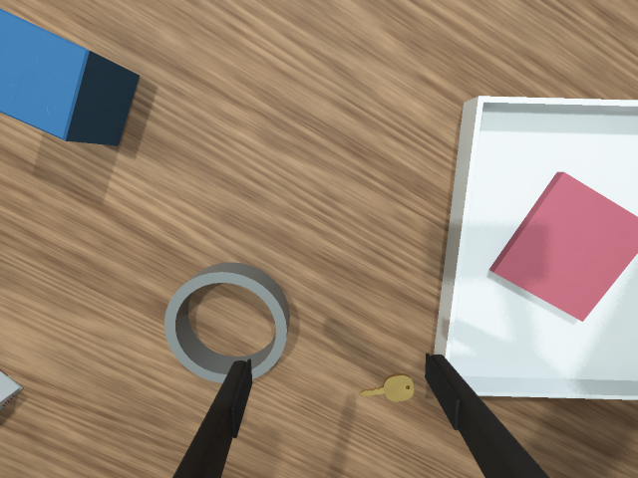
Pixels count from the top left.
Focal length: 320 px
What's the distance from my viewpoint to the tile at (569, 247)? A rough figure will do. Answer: 24cm
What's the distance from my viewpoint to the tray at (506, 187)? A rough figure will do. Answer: 24cm
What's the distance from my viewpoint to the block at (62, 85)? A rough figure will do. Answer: 18cm
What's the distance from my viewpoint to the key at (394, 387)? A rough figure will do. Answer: 28cm
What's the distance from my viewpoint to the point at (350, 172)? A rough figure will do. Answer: 24cm
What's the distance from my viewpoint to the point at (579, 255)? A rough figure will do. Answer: 24cm
